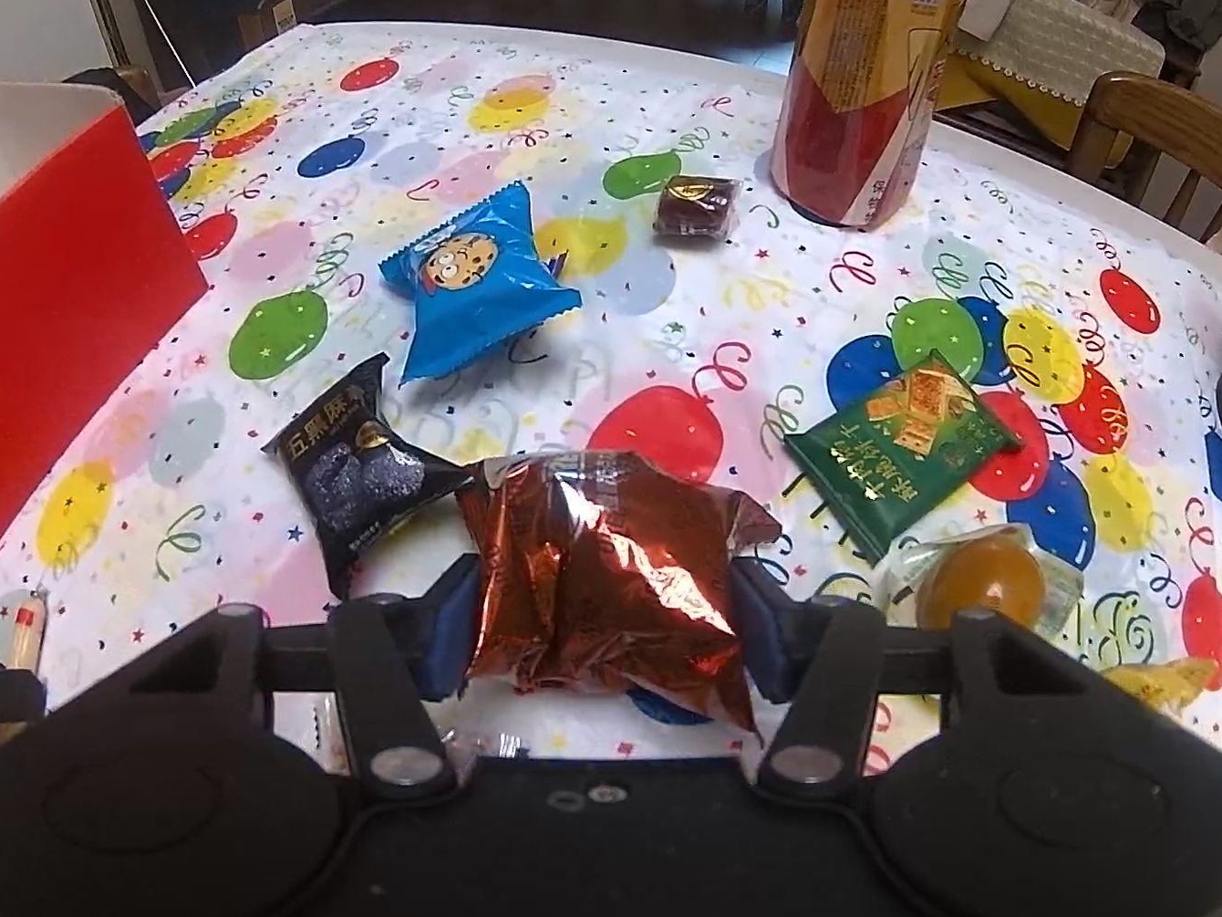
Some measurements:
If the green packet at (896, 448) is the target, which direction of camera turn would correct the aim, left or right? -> right
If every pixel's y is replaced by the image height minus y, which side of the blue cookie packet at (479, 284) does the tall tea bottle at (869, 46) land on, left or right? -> right
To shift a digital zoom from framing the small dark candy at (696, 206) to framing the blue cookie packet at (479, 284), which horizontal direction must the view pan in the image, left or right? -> left
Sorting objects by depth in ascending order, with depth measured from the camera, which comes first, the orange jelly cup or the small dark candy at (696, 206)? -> the orange jelly cup
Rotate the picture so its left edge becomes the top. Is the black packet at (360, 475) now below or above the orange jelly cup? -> above
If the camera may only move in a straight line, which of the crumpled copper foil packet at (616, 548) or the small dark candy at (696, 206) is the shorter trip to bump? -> the crumpled copper foil packet
